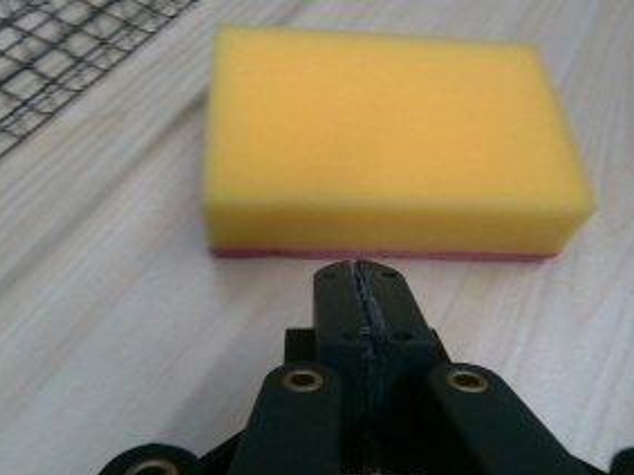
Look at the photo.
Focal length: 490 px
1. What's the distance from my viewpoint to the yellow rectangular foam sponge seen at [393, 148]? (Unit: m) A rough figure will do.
Around 0.14 meters
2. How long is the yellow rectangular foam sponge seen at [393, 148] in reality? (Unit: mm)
Around 110 millimeters
